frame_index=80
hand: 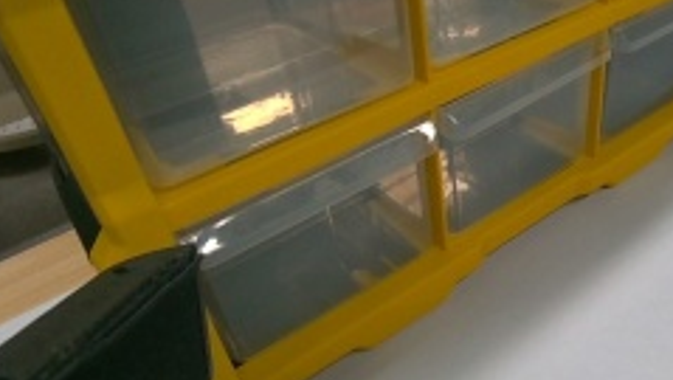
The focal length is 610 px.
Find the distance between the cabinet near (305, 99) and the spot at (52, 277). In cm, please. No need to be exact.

approx. 27cm

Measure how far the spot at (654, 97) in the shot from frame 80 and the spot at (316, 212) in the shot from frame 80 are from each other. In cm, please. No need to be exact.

approx. 26cm

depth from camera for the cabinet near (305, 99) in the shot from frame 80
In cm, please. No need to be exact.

approx. 24cm

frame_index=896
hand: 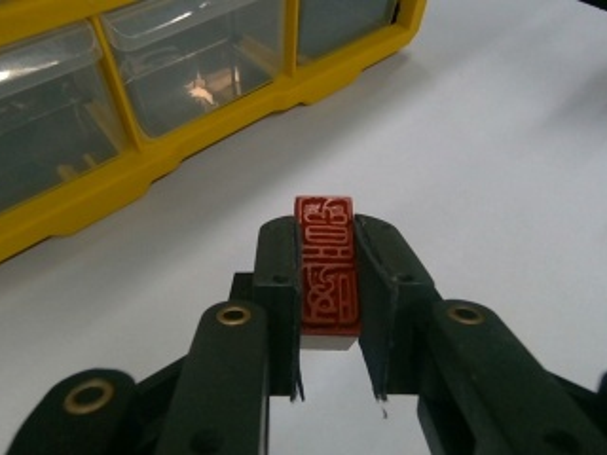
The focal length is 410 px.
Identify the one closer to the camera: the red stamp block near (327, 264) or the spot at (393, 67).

the red stamp block near (327, 264)

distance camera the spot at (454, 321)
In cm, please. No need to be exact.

approx. 7cm

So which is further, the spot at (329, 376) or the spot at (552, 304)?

the spot at (552, 304)

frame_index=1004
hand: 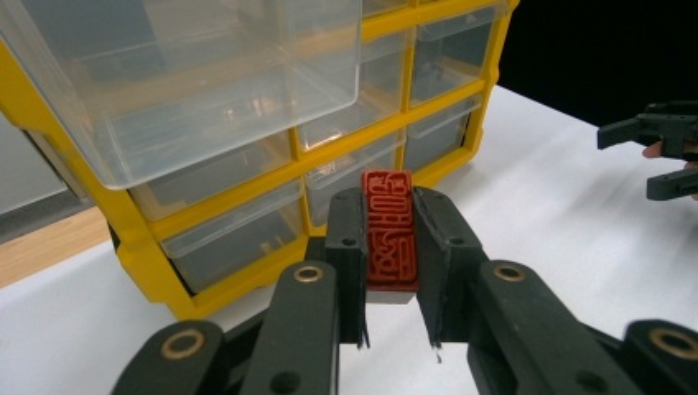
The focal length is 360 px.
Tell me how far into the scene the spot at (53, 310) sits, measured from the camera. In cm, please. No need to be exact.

approx. 33cm

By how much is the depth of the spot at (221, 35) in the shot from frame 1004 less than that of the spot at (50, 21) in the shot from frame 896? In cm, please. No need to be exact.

4cm

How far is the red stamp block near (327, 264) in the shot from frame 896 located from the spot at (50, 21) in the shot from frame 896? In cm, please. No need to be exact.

approx. 16cm

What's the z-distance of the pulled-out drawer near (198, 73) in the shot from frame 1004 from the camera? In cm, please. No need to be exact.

approx. 13cm

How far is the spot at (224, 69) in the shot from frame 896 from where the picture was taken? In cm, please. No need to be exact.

approx. 25cm

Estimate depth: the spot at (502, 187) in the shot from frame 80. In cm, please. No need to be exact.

approx. 33cm

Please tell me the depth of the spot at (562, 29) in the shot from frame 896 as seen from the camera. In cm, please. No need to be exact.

approx. 40cm

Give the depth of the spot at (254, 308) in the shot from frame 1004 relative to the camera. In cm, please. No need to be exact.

approx. 33cm

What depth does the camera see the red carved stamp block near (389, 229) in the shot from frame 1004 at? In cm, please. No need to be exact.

approx. 10cm

